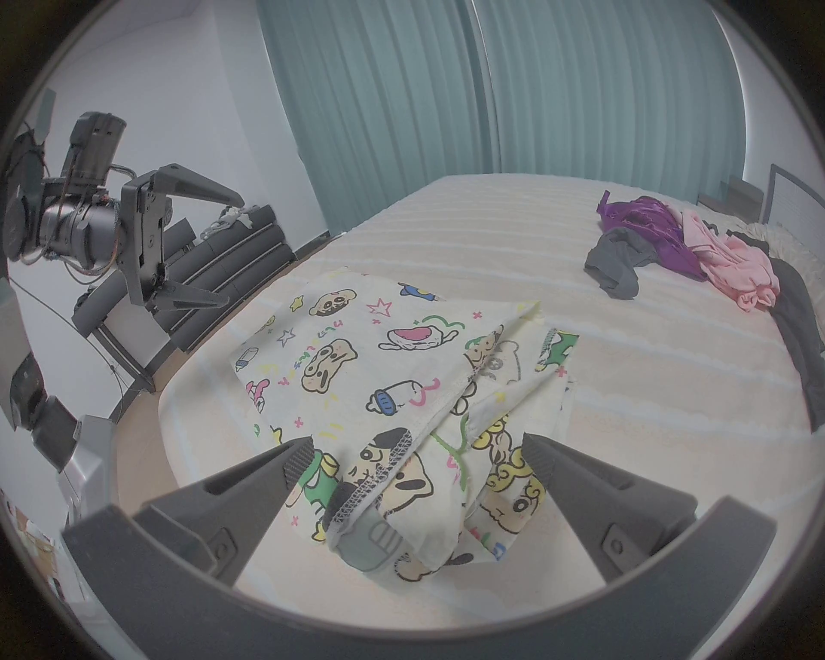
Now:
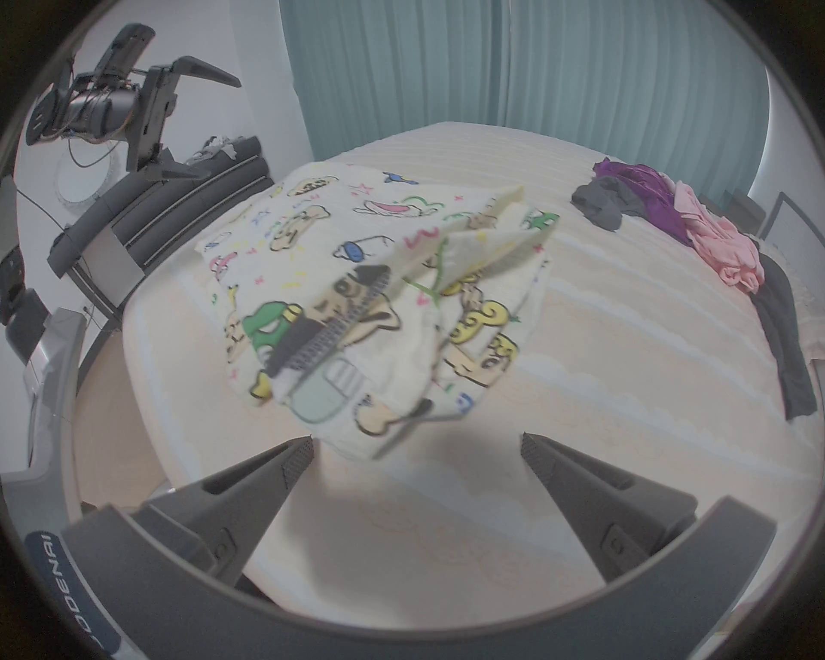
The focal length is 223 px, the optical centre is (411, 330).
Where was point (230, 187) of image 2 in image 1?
[248, 255]
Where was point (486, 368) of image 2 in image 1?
[517, 511]
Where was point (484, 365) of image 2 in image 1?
[515, 507]
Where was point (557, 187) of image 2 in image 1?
[568, 252]
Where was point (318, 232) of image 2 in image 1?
[348, 377]
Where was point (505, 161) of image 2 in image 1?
[511, 225]
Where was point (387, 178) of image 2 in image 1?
[403, 290]
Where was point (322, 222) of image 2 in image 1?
[350, 364]
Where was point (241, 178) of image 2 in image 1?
[259, 246]
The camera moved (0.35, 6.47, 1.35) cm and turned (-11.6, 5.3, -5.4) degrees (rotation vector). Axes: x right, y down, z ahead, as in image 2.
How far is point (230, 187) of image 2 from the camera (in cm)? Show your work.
Match in image 1: (248, 255)
Lens distortion: too large to triangulate
Estimated depth ≈ 113.9 cm
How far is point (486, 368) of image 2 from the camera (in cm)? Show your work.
Match in image 1: (517, 511)
Lens distortion: too large to triangulate
Estimated depth ≈ 10.7 cm
